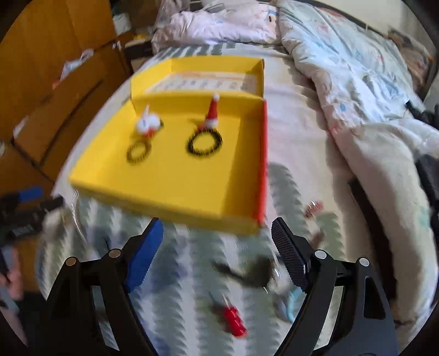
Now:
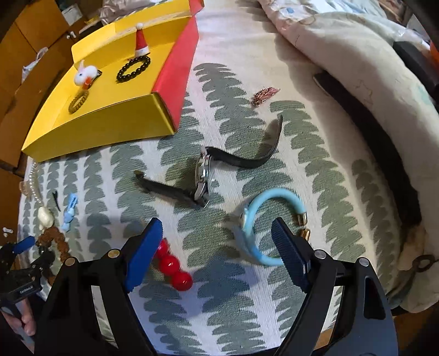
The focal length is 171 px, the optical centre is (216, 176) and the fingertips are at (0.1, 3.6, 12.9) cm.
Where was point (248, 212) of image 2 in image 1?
[291, 294]
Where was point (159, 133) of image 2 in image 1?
[239, 232]
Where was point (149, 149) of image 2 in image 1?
[228, 242]
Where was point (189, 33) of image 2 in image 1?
[265, 130]
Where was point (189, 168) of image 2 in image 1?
[258, 265]
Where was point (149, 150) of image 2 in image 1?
[228, 242]
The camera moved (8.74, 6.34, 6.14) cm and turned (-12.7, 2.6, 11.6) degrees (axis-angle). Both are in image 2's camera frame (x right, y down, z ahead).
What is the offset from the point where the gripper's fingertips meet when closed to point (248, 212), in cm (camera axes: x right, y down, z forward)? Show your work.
Same point in image 1: (291, 294)
Lens distortion: too large to triangulate
Depth ≈ 12.4 cm
Right of the camera = (x - centre x) · depth / focal length = (248 - 216) · 12.4 / 171 = 2.3 cm
Down from the camera = (y - centre y) · depth / focal length = (212 - 176) · 12.4 / 171 = 2.6 cm
Offset = (right, down, depth) - fingertips = (2.3, 2.6, 12.4) - (0.1, 3.6, 12.9) = (2.2, -1.0, -0.5) cm
Between the fingers? maybe
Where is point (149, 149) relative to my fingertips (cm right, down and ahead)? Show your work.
Same point in image 1: (228, 242)
Lens distortion: too large to triangulate
Depth ≈ 16.3 cm
Right of the camera ≈ -6.8 cm
Down from the camera ≈ -2.7 cm
Offset = (right, down, depth) - fingertips = (-6.8, -2.7, 16.3) - (0.1, 3.6, 12.9) = (-6.9, -6.3, 3.4) cm
Between the fingers? no
